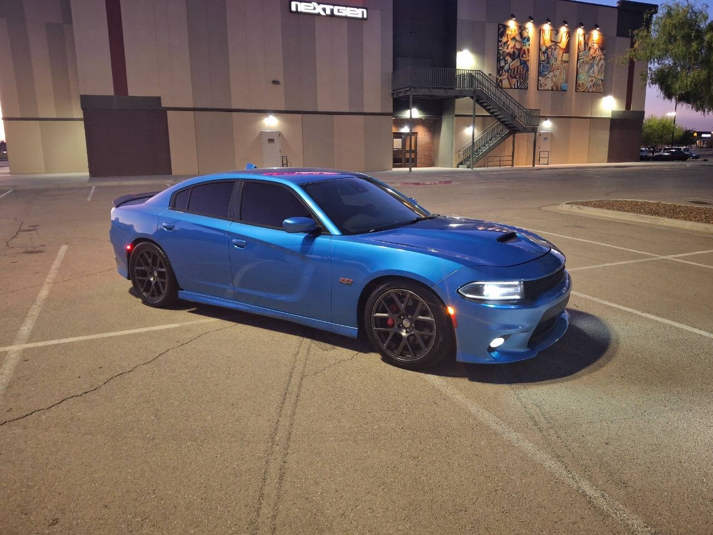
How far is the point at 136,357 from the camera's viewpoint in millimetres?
4484

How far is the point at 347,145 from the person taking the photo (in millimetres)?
33281

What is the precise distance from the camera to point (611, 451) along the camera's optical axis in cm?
303

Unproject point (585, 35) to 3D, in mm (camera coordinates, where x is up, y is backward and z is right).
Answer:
(18226, -40844, 18008)

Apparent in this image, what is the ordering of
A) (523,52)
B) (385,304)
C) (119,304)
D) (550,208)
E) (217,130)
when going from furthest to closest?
(523,52) > (217,130) > (550,208) > (119,304) > (385,304)

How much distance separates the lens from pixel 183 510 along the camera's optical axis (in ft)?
8.38

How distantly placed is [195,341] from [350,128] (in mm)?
29822

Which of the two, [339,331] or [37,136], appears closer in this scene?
[339,331]

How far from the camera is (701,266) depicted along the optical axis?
24.8 feet

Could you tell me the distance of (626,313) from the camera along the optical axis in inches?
216

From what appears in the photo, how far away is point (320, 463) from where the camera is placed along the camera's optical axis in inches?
115

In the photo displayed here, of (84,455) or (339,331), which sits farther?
(339,331)

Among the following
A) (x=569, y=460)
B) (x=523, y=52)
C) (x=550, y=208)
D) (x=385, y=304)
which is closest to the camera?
(x=569, y=460)

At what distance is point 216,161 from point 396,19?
15.6 meters

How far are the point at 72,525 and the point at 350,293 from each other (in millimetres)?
2440

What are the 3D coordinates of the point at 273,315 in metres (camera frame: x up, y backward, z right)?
(-0.44, -4.82, -0.77)

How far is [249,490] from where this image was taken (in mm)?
2697

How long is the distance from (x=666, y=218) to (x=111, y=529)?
39.7 feet

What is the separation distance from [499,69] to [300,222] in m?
37.8

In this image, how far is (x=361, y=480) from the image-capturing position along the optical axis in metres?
2.78

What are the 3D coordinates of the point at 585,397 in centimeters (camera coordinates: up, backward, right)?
(-92, -368, 162)

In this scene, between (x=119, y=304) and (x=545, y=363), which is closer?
(x=545, y=363)

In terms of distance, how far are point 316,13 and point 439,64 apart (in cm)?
1008
